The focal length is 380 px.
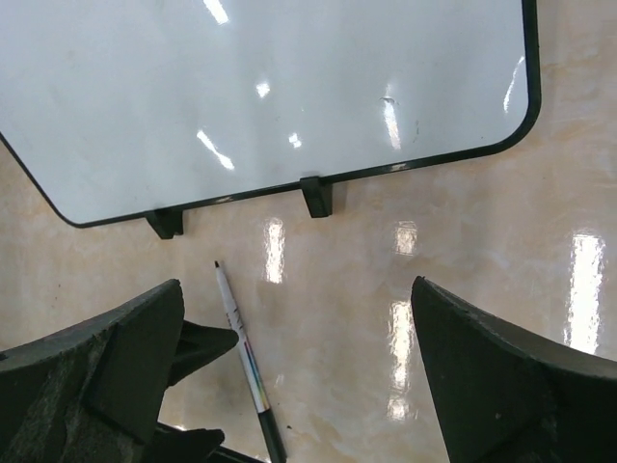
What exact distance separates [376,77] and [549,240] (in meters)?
0.14

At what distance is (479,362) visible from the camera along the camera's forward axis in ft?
0.30

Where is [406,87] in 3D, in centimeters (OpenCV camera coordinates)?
(5.3, -7.9, 20.2)

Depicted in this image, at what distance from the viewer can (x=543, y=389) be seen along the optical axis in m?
0.07

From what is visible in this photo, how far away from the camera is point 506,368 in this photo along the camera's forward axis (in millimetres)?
81

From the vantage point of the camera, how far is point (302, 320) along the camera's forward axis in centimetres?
29.3

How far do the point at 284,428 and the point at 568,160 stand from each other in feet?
0.90

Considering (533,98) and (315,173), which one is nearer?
(533,98)

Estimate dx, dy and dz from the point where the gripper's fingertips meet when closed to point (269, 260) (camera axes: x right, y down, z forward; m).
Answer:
(-0.028, 0.001, 0.156)

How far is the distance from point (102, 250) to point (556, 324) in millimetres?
404

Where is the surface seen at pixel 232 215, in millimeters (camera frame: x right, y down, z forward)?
(-64, -16, 321)

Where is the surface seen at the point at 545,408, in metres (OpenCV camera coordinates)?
(0.043, 0.031, 0.068)

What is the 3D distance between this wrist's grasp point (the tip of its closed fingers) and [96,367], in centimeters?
7.8

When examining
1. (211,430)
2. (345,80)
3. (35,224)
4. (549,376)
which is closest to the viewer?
(549,376)

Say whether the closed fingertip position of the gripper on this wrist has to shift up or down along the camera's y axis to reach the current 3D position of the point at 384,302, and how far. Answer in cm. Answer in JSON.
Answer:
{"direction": "down", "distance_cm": 2.7}

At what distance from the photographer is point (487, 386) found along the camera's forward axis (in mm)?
89

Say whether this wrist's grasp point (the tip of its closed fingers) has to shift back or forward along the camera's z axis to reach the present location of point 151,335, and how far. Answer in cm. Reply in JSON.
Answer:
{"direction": "back", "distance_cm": 3.3}

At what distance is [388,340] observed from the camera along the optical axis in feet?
0.86

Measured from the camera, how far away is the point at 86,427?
3.25 inches

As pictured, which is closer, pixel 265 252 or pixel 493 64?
pixel 493 64

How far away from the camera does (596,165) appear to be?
212 millimetres

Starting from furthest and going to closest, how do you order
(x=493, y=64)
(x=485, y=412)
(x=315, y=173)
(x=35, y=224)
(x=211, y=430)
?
1. (x=35, y=224)
2. (x=211, y=430)
3. (x=315, y=173)
4. (x=493, y=64)
5. (x=485, y=412)

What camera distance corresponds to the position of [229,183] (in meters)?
0.28

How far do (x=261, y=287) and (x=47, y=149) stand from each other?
0.23 m

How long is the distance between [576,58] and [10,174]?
1.938 ft

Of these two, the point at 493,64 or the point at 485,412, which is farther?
the point at 493,64

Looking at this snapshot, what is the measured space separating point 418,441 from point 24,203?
0.50 meters
